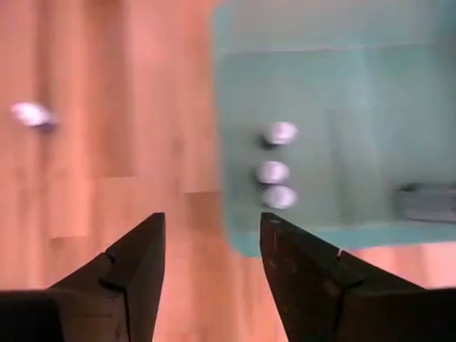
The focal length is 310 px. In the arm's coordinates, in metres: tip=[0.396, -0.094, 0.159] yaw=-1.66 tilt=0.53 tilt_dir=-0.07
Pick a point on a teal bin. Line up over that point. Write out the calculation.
Teal bin: at (362, 69)
Going straight down, the gripper lands at: (199, 224)
Error right in the picture ≈ 0.154 m
Error up in the picture ≈ 0.144 m
Picture right, in the arm's axes = (cos(yaw), sin(yaw)) = (cos(-1.66), sin(-1.66)) = (-0.089, -0.996)
Picture up, in the arm's axes = (-sin(yaw), cos(yaw)) = (0.996, -0.089)
Move = error right · picture right + error up · picture up = 0.154 · (-0.089, -0.996) + 0.144 · (0.996, -0.089) = (0.130, -0.166) m
Goal = tip + move = (0.396, -0.094) + (0.130, -0.166) = (0.526, -0.260) m
Distance to move = √(0.130² + (-0.166)²) = 0.211 m
Lined up before the move (within 0.02 m)? 0.211 ≥ 0.02, so no
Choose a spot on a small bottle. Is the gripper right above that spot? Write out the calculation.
Small bottle: at (279, 195)
Going straight down, the gripper lands at: (199, 224)
Error right in the picture ≈ 0.065 m
Error up in the picture ≈ 0.024 m
Picture right, in the arm's axes = (cos(yaw), sin(yaw)) = (cos(-1.66), sin(-1.66)) = (-0.089, -0.996)
Picture up, in the arm's axes = (-sin(yaw), cos(yaw)) = (0.996, -0.089)
Move = error right · picture right + error up · picture up = 0.065 · (-0.089, -0.996) + 0.024 · (0.996, -0.089) = (0.018, -0.067) m
Goal = tip + move = (0.396, -0.094) + (0.018, -0.067) = (0.414, -0.161) m
Distance to move = √(0.018² + (-0.067)²) = 0.069 m
Lined up (within 0.02 m)? 0.069 ≥ 0.02, so no
